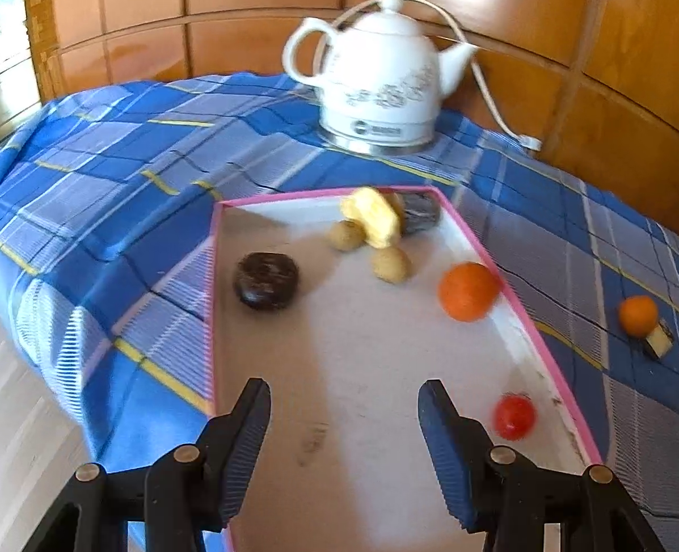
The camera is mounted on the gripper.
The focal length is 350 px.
At what distance from the camera does the spot at x=253, y=122 appear (m)? Digits only.
0.427
The spot at x=353, y=530 and the spot at x=232, y=365: distance (m)? Digits only.
0.116
Depth order question: does the spot at x=415, y=146 come after the spot at x=232, y=365 going away from the camera?
yes
